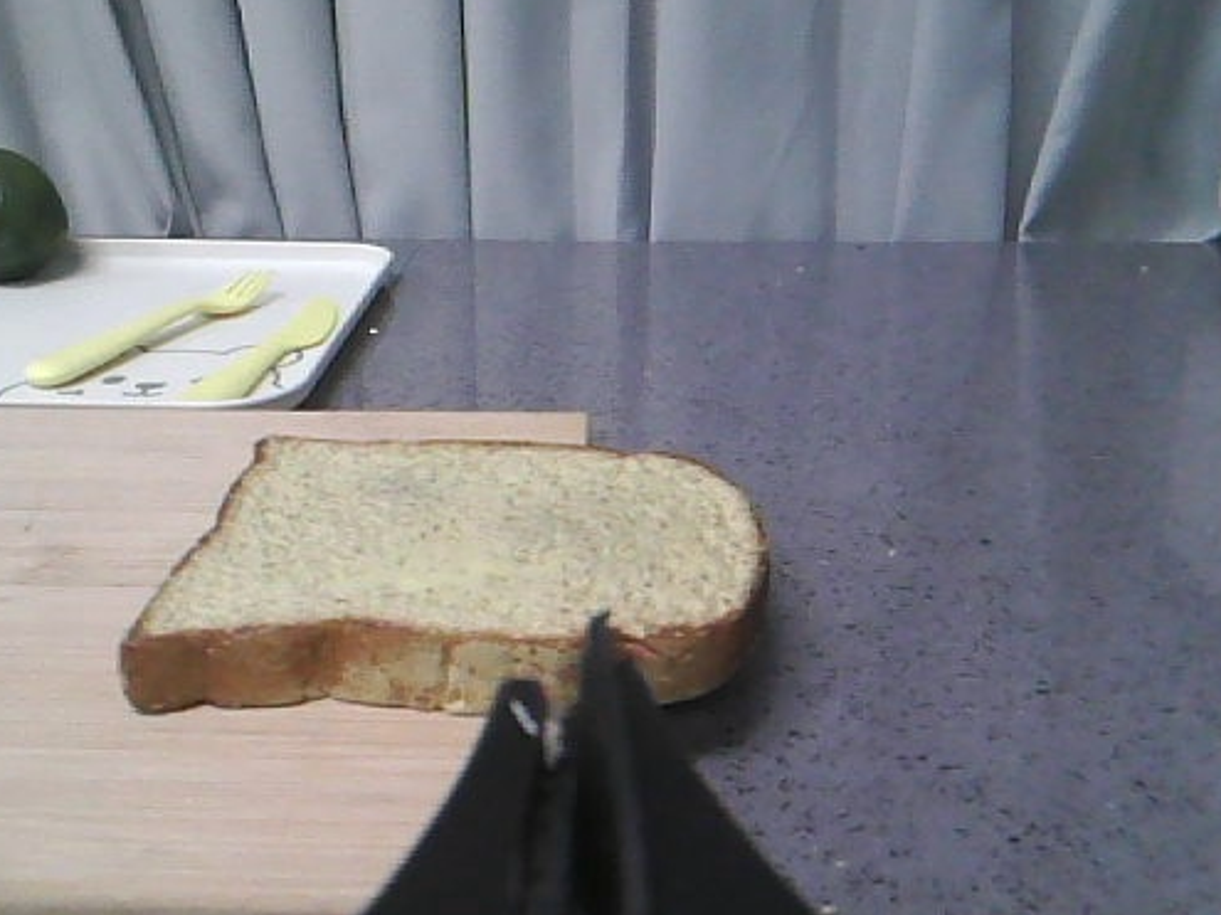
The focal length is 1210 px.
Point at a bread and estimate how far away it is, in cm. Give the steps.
Location: (363, 573)
Edge pixels: (171, 574), (765, 574)
Span in pixels = 765 − 171 = 594 px
Physical span ≈ 14.0 cm
Depth = focal length × physical span ÷ span in pixels = 1210 × 14.0 ÷ 594 = 28.5 cm
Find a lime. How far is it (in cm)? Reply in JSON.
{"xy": [1, 223], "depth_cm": 62.9}
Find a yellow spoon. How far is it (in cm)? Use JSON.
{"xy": [314, 321], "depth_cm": 57.8}
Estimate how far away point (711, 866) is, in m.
0.079
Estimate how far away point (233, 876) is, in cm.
21.9
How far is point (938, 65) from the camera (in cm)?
71.2
